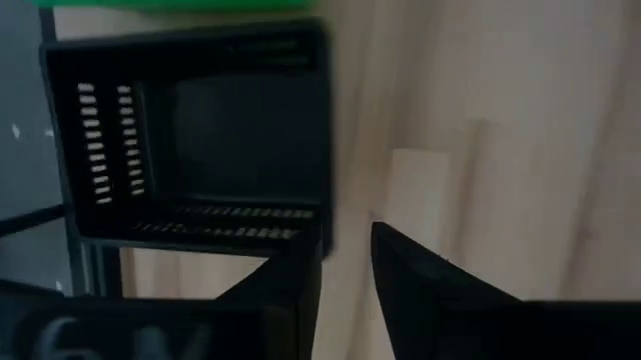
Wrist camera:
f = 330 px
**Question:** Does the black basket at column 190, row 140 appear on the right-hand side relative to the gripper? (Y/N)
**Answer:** N

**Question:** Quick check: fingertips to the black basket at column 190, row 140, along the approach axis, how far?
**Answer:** 15.6 cm along the approach axis.

